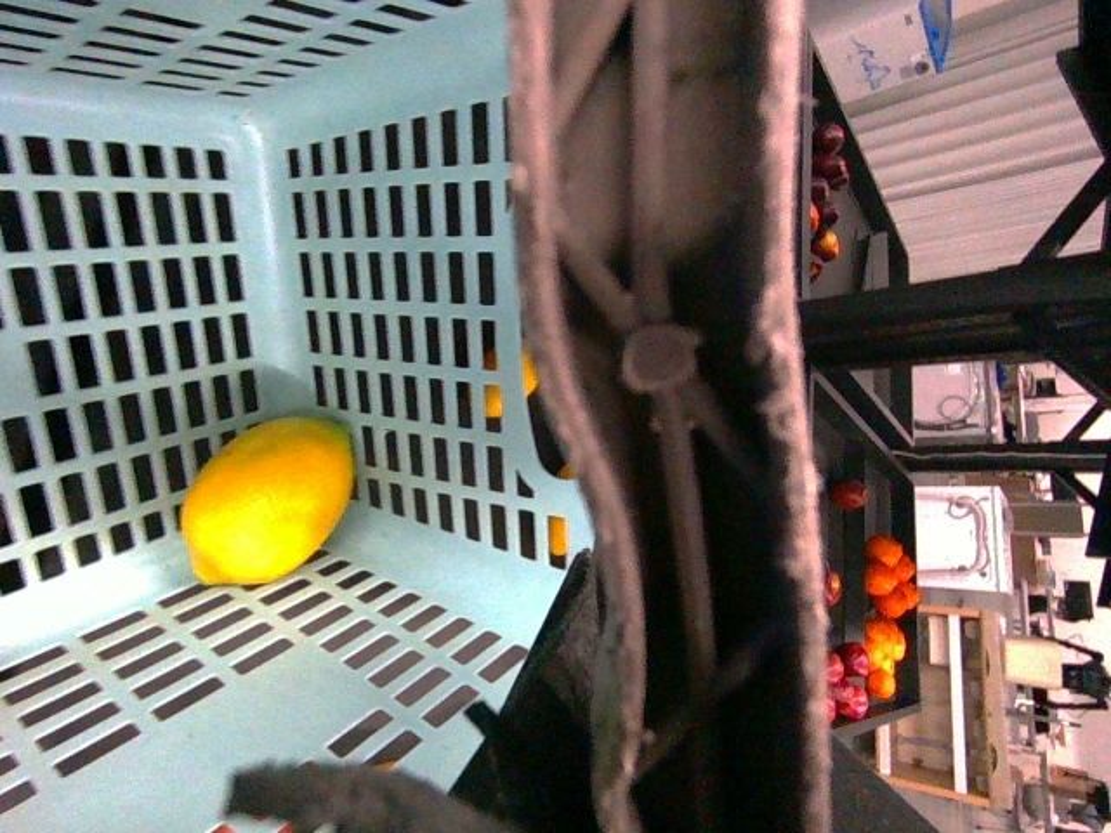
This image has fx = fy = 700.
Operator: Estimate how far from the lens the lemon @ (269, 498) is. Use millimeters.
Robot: 294 mm
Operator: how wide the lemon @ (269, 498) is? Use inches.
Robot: 2.7 in
